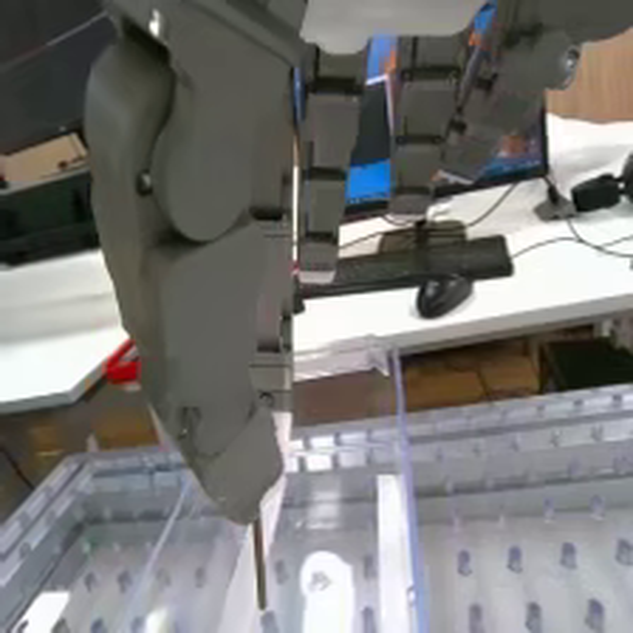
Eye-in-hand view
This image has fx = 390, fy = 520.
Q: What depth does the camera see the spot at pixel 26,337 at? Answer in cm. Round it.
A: 99
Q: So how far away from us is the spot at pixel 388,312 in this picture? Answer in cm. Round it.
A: 65
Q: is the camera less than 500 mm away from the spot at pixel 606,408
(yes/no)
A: yes
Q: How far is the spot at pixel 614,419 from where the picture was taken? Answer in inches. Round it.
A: 10
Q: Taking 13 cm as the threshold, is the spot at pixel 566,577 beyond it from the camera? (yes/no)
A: yes
